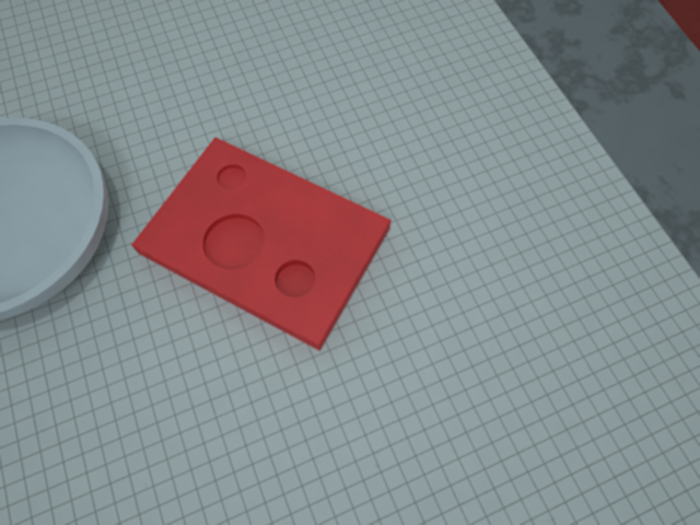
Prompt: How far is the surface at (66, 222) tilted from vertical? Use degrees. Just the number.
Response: 90

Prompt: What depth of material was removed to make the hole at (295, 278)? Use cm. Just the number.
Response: 0.6

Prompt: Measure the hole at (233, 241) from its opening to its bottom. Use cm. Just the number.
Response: 0.5

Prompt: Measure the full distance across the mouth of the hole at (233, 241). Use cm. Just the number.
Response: 3.0

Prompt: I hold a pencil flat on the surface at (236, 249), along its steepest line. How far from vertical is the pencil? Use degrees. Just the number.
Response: 90

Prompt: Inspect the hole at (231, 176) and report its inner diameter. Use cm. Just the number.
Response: 1.5

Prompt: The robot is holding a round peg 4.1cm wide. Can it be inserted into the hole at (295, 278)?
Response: No

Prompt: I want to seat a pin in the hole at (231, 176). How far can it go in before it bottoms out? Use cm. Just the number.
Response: 0.3

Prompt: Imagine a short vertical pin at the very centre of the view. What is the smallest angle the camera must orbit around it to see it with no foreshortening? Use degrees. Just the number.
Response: 66

